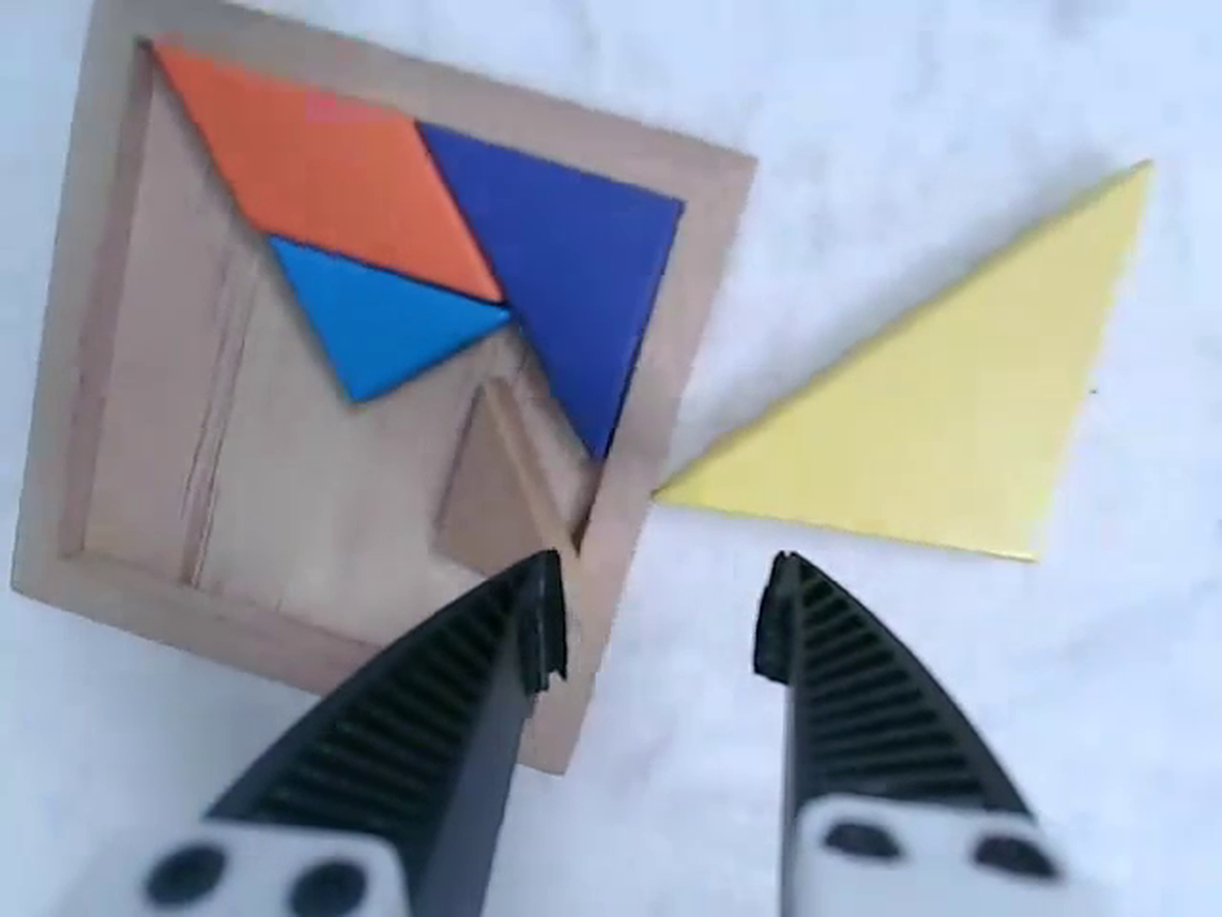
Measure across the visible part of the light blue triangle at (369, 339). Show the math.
Physical size ≈ 2.5 cm
Opposite edges: (351, 399), (390, 274)
Size in pixels = √((390 − 351)² + (399 − 274)²) = 131 px
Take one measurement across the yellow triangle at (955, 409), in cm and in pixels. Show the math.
Physical size ≈ 4.6 cm
Opposite edges: (895, 321), (1043, 537)
Size in pixels = √((1043 − 895)² + (537 − 321)²) = 262 px
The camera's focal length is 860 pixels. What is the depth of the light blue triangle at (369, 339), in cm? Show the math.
Depth = focal length × physical size ÷ size in pixels = 860 × 2.5 ÷ 131 = 16.4 cm
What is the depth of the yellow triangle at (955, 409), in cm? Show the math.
Depth = focal length × physical size ÷ size in pixels = 860 × 4.6 ÷ 262 = 15.1 cm
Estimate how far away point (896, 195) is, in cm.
14.6
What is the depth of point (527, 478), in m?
0.165
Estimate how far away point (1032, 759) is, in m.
0.167
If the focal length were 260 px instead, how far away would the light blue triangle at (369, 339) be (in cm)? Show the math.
Depth = focal length × physical size ÷ size in pixels = 260 × 2.5 ÷ 131 = 5.0 cm
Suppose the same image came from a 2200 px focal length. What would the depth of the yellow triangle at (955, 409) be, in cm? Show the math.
Depth = focal length × physical size ÷ size in pixels = 2200 × 4.6 ÷ 262 = 38.6 cm
